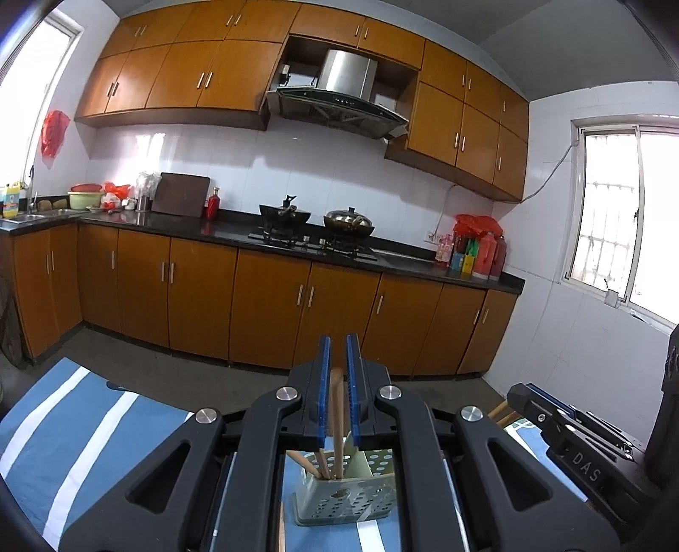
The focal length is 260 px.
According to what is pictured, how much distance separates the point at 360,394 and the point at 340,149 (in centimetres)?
190.4

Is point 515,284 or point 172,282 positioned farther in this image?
point 515,284

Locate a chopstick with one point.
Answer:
(338, 408)

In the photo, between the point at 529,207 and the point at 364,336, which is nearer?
the point at 364,336

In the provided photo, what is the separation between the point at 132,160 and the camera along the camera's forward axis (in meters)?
1.43

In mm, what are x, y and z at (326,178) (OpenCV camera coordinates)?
(-88, -685, 1765)

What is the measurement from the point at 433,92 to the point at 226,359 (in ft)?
7.05

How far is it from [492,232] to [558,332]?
3.048ft

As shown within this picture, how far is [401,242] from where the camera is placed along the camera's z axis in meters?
1.98

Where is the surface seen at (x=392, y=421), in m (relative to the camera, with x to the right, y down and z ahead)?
(0.015, 0.042, 0.065)

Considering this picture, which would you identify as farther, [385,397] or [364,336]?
[364,336]

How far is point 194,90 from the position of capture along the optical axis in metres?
1.11

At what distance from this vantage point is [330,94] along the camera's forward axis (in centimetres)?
119.3

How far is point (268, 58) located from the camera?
1134mm

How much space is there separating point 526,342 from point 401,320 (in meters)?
1.02

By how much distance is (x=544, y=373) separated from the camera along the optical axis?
50.01 inches

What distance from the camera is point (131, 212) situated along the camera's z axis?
4.414ft

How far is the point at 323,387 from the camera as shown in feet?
0.26
